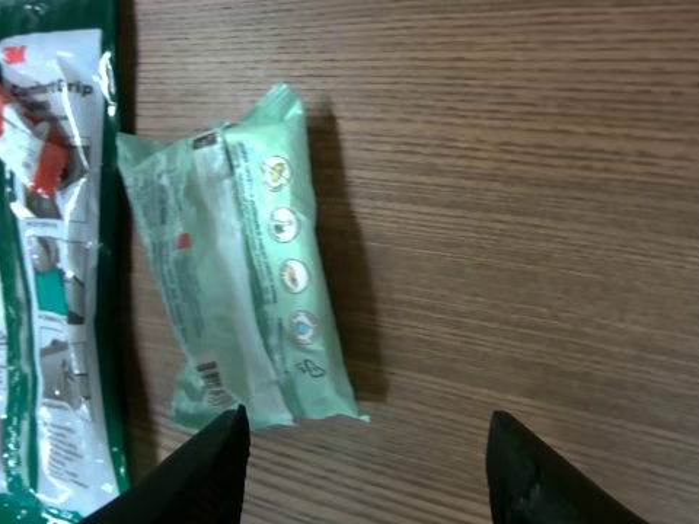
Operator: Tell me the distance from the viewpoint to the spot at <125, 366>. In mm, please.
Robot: about 239 mm
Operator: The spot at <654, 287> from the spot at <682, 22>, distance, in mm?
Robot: about 83 mm
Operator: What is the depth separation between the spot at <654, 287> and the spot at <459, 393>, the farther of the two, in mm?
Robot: about 28 mm
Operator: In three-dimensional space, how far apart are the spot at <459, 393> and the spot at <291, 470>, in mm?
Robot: about 86 mm
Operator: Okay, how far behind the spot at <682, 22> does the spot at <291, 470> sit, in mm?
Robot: about 71 mm
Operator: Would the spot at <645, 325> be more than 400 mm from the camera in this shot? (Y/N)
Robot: N
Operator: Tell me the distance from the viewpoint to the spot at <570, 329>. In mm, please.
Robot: about 161 mm
